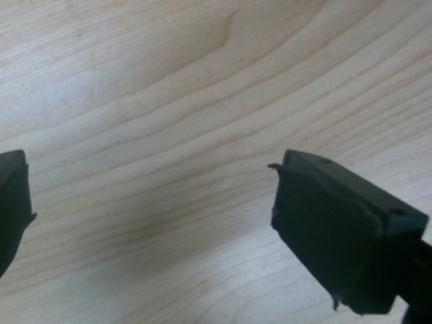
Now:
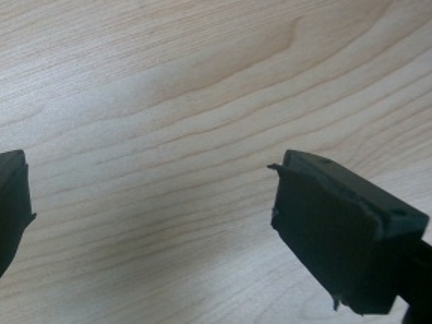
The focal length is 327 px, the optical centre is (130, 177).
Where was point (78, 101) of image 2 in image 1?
[6, 112]
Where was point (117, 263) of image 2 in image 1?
[49, 277]
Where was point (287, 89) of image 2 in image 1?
[221, 90]
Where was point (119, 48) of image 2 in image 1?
[46, 53]
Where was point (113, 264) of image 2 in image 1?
[44, 279]
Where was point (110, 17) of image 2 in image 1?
[36, 19]
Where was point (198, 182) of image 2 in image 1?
[129, 192]
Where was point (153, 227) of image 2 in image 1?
[84, 240]
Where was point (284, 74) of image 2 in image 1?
[218, 74]
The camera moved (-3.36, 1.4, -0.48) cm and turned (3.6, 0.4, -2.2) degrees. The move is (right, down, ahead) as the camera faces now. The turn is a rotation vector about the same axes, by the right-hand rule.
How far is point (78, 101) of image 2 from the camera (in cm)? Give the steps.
Same point in image 1: (6, 112)
Lens distortion: small
Without the rotation = (6, 112) rotated by (-3.6, -0.4, 2.2) degrees = (7, 128)
Shift in x = 7 - 78 = -71 px
Pixels from centre = 7 - 130 = -123 px
Depth = (focal length * move right - pixels from centre * move ahead) / shift = (327 * (-3.36) - (-123) * (-0.48)) / (-71) = (-1098.72 - 59.04) / (-71) = -1157.76 / (-71) = 16.3 cm
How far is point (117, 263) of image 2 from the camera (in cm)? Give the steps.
Same point in image 1: (49, 277)
Lens distortion: small
Without the rotation = (49, 277) rotated by (-3.6, -0.4, 2.2) degrees = (41, 297)
Shift in x = 41 - 117 = -76 px
Pixels from centre = 41 - 130 = -89 px
Depth = (focal length * move right - pixels from centre * move ahead) / shift = (327 * (-3.36) - (-89) * (-0.48)) / (-76) = (-1098.72 - 42.72) / (-76) = -1141.44 / (-76) = 15.0 cm
